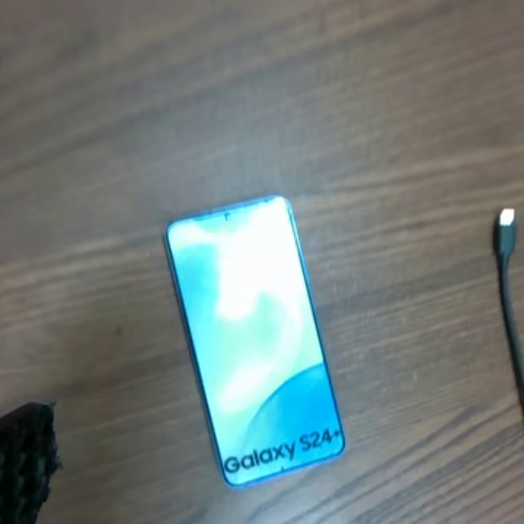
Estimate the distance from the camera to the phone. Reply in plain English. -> Along the camera's viewing axis, the phone is 27.8 centimeters out.
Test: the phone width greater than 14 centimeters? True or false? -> false
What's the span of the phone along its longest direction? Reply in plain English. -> In the real world, the longest dimension of the phone is about 15.7 centimeters.
